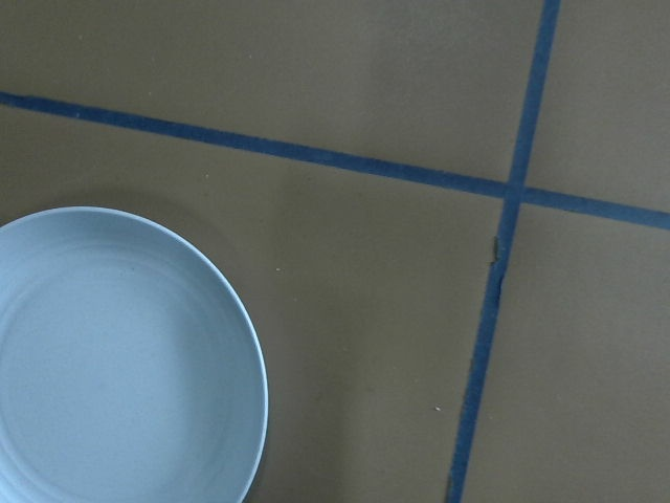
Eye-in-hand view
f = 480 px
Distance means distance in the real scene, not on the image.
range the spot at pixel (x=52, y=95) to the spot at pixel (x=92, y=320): 15cm
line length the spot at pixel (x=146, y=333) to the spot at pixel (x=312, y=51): 21cm
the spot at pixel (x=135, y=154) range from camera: 32cm
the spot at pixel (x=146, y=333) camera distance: 32cm
